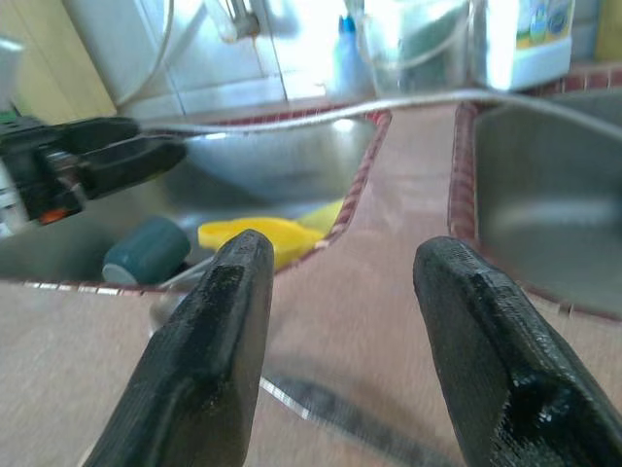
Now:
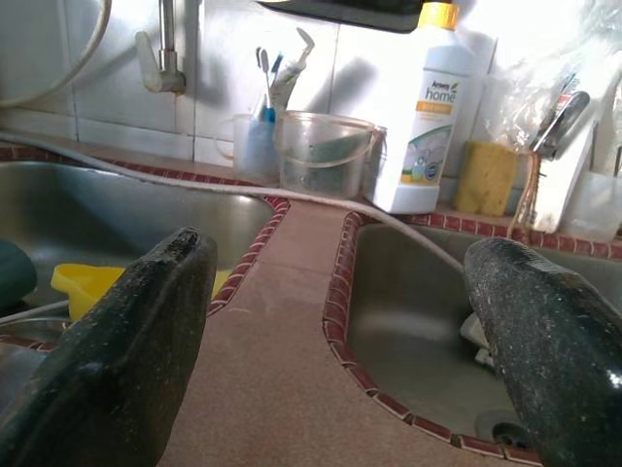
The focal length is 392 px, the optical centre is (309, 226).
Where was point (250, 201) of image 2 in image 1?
[350, 123]
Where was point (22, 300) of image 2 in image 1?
[184, 261]
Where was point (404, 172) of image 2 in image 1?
[520, 36]
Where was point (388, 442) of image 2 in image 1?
hidden
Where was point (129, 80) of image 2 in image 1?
[208, 39]
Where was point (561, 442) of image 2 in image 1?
on the gripper
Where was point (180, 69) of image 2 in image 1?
[249, 9]
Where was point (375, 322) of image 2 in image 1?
[514, 217]
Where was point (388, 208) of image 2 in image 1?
[506, 86]
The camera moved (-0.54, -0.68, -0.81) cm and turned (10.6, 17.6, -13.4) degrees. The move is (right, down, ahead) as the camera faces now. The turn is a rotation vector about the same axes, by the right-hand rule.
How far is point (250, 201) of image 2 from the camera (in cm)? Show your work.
In image 1: (350, 123)
Lens distortion: small
Without the rotation = (350, 123) rotated by (-10.6, -17.6, 13.4) degrees = (244, 195)
Shift in x = 244 − 250 = -6 px, too small to triangulate
Depth ≈ 48.6 cm
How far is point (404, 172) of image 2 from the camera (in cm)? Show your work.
In image 1: (520, 36)
Lens distortion: small
Without the rotation = (520, 36) rotated by (-10.6, -17.6, 13.4) degrees = (400, 166)
Shift in y = 166 − 172 = -6 px, too small to triangulate
Depth ≈ 44.2 cm
